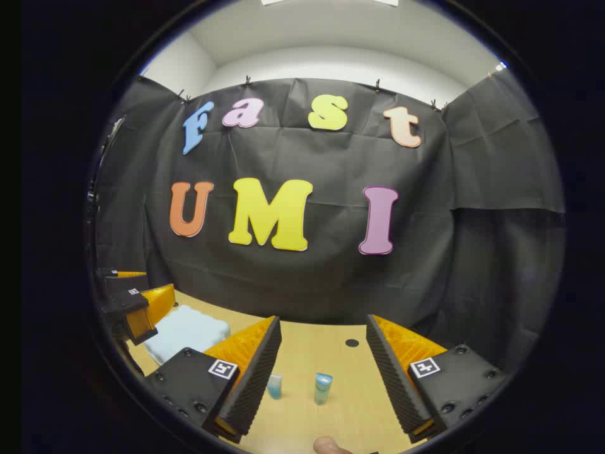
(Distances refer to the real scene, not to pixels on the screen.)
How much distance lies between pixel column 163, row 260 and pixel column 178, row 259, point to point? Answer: approx 159 mm
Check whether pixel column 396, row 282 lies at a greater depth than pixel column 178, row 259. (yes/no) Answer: No.
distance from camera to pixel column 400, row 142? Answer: The camera is 817 mm from pixel column 400, row 142.
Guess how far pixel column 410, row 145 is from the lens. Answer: 813 mm or so.
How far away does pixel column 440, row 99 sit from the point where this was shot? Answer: Around 861 mm.
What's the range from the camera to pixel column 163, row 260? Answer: 976 mm or so.
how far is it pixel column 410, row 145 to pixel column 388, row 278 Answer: Straight line: 756 mm.
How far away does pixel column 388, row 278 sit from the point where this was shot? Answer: 812 mm or so.
